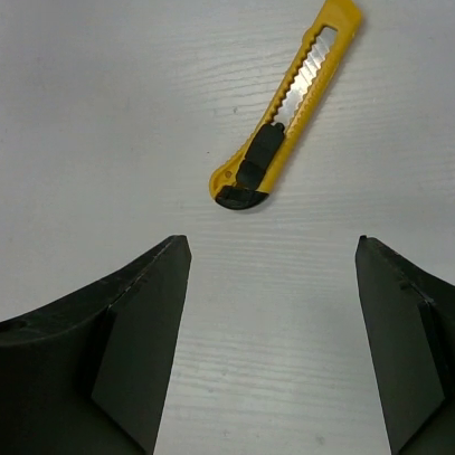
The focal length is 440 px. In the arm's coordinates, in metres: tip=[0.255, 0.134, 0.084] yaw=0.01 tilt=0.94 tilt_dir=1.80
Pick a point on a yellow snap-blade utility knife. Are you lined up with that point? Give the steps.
Yellow snap-blade utility knife: at (243, 183)
Spot straight below the gripper: (320, 233)
Offset right in the picture ≈ -0.040 m
Offset up in the picture ≈ 0.026 m
Picture right, in the arm's axes = (cos(yaw), sin(yaw)) = (cos(0.01), sin(0.01)) = (1.000, 0.010)
Picture up, in the arm's axes = (-sin(yaw), cos(yaw)) = (-0.010, 1.000)
Move = offset right · picture right + offset up · picture up = -0.040 · (1.000, 0.010) + 0.026 · (-0.010, 1.000) = (-0.040, 0.026) m
Target = tip + move = (0.255, 0.134) + (-0.040, 0.026) = (0.215, 0.160) m
Distance to move = √((-0.040)² + 0.026²) = 0.048 m
Lined up (within 0.02 m)? 0.048 ≥ 0.02, so no
